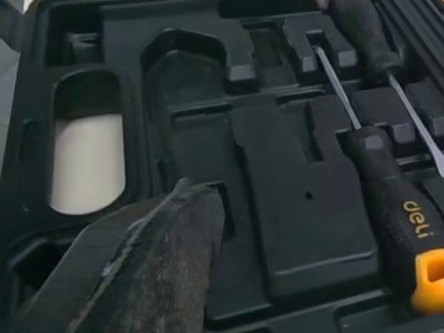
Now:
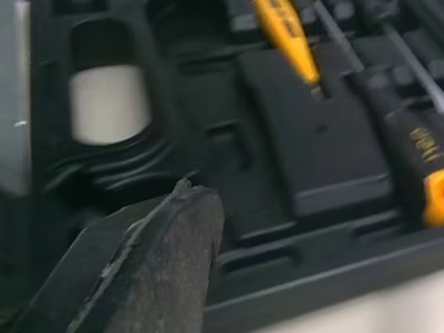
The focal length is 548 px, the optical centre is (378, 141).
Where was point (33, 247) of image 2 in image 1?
out of view
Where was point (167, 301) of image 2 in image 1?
on the gripper
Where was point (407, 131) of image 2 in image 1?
[399, 201]
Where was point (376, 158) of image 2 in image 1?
[365, 231]
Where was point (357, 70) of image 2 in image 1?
[353, 127]
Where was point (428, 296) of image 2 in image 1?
out of view
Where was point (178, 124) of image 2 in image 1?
[158, 189]
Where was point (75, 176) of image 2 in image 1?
[40, 252]
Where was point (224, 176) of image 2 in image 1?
hidden
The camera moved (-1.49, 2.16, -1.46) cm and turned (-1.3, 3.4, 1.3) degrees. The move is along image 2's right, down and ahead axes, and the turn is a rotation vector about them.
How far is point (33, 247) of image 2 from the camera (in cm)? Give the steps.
Match in image 1: out of view, so can't triangulate
Depth ≈ 15.6 cm
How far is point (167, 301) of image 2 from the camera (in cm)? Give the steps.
Match in image 1: it moves with the camera, so can't triangulate
Depth ≈ 7.2 cm
